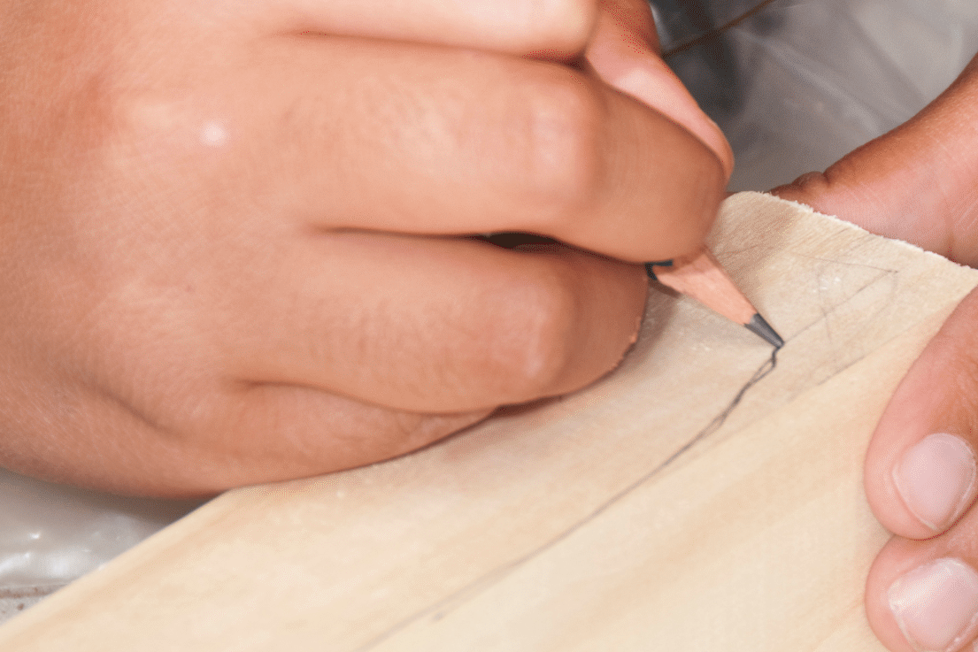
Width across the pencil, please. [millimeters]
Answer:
about 6 millimetres
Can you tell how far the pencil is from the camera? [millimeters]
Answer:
about 409 millimetres
